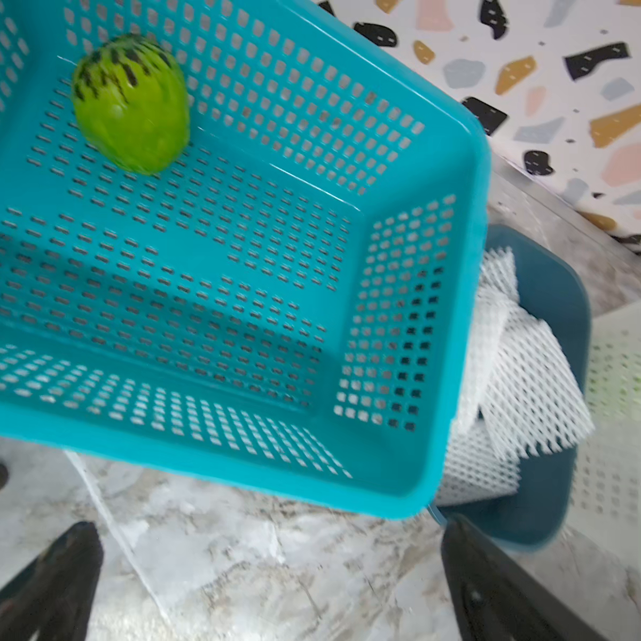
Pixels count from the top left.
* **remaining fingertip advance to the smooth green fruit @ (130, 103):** 0.184 meters.
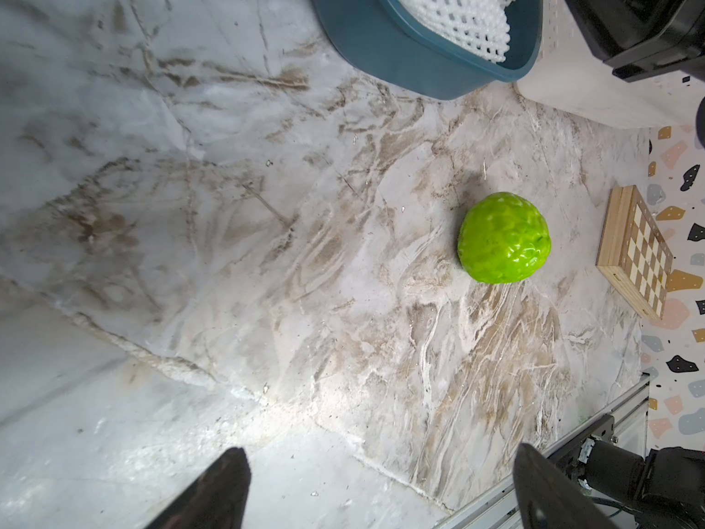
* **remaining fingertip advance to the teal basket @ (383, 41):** 0.154 meters.
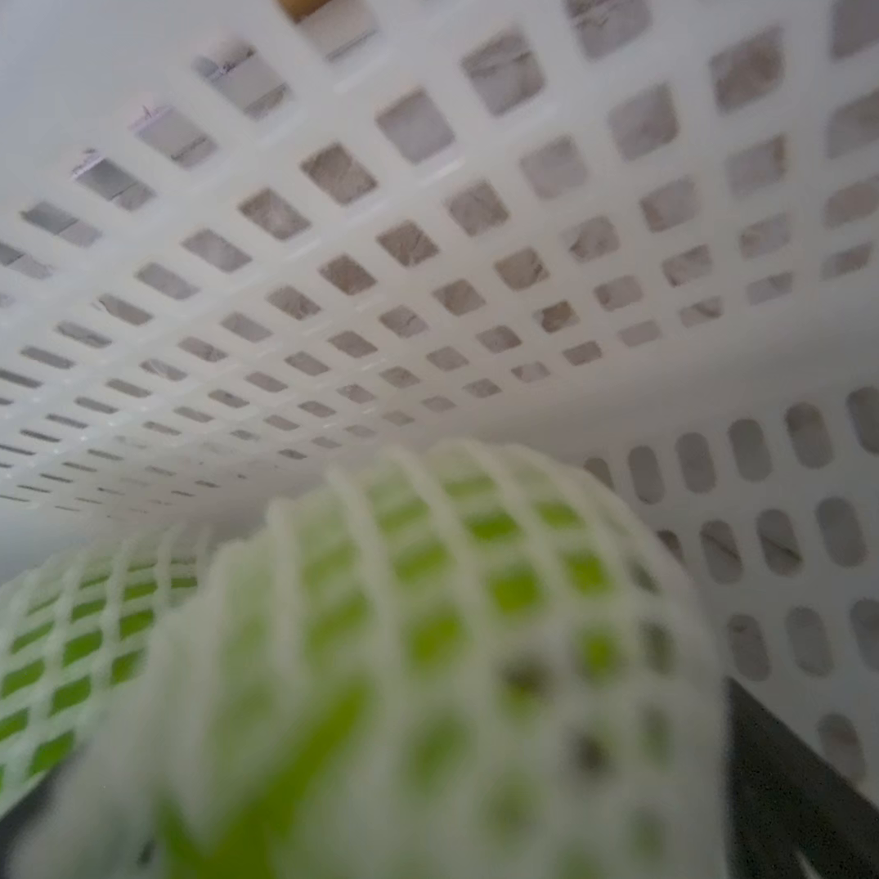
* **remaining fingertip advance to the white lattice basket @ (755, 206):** 0.011 meters.
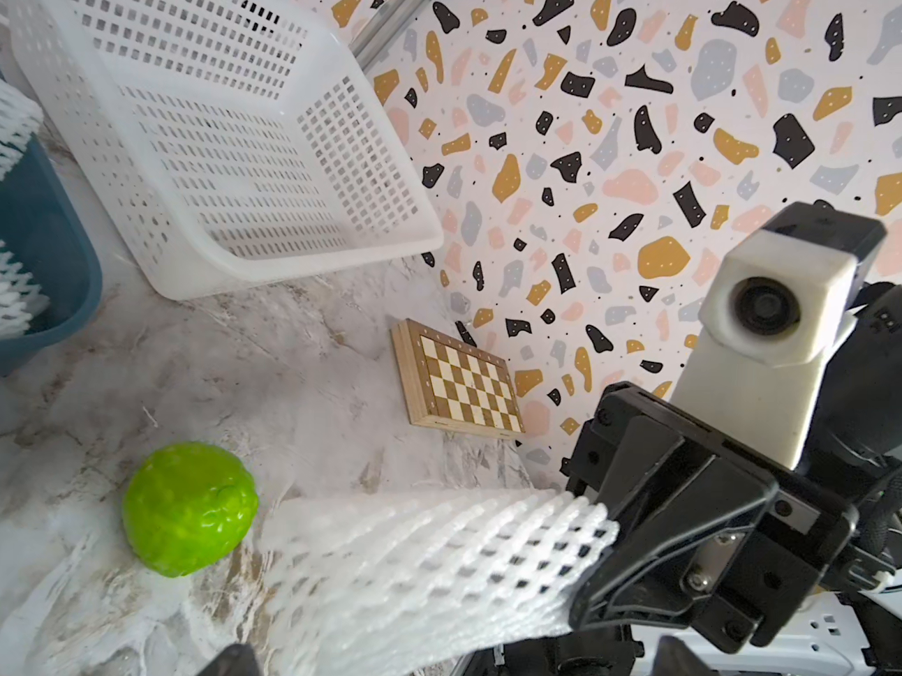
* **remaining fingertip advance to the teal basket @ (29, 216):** 0.213 meters.
